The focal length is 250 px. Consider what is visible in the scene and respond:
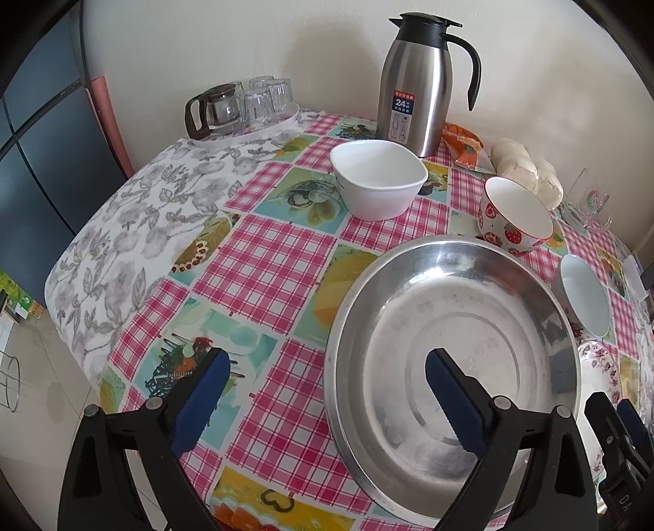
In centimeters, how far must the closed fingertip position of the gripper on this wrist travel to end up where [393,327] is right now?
8.0

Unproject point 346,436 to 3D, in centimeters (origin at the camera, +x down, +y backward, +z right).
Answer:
(8.7, -12.2, 1.1)

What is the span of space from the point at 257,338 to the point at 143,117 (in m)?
1.20

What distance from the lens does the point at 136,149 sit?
0.91 meters

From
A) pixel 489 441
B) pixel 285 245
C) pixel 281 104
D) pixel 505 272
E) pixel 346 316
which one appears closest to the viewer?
pixel 489 441

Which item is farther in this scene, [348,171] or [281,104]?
[281,104]

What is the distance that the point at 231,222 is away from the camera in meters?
0.30

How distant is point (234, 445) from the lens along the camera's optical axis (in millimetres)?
162

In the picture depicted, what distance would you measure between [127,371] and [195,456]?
0.377 feet

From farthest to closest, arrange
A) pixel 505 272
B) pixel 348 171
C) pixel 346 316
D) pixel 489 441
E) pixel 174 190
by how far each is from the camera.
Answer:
pixel 174 190 → pixel 348 171 → pixel 505 272 → pixel 346 316 → pixel 489 441

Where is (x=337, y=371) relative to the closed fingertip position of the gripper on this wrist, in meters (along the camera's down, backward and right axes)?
(0.020, -0.016, 0.007)

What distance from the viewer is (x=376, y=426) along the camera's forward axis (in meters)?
0.15

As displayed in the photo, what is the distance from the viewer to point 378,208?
0.892 ft

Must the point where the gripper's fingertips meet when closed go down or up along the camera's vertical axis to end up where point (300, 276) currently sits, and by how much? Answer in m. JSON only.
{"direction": "up", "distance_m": 0.040}

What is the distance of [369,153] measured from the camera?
30.3 cm

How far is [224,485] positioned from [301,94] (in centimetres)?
74.9

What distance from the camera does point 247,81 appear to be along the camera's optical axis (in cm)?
51.5

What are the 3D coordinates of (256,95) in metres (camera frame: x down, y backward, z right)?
(-0.368, -0.384, -0.137)

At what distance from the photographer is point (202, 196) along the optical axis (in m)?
0.34

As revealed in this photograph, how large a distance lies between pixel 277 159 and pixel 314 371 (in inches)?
13.36

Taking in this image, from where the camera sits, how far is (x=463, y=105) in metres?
0.39

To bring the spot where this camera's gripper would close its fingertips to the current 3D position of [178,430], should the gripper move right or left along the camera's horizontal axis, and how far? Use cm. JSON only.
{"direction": "left", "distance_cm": 4.5}

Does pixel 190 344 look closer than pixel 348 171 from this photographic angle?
Yes

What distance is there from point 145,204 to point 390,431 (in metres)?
0.47

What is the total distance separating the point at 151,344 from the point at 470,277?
321mm

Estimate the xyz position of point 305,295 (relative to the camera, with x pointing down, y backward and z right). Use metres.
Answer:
(0.014, -0.243, -0.020)

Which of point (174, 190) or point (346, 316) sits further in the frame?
point (174, 190)
